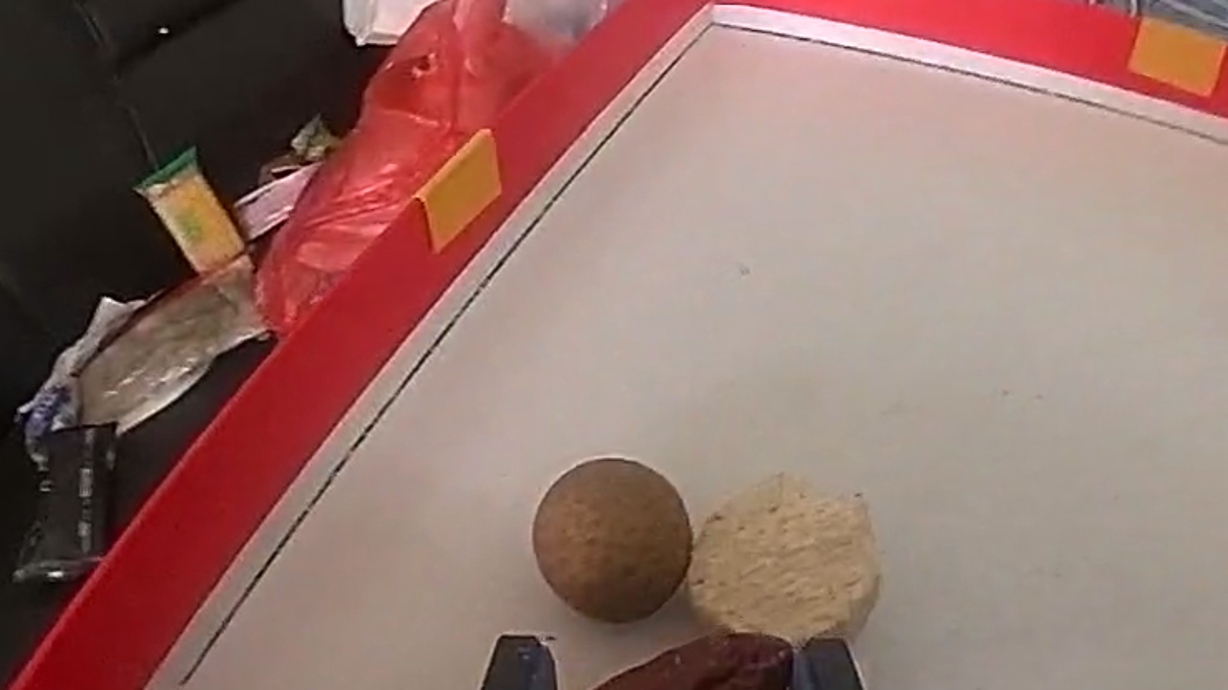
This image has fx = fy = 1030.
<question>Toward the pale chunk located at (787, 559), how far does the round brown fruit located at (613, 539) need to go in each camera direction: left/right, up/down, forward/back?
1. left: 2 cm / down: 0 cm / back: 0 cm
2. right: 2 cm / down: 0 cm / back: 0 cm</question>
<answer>2</answer>
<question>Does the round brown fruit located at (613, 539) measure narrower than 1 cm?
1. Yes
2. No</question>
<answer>2</answer>
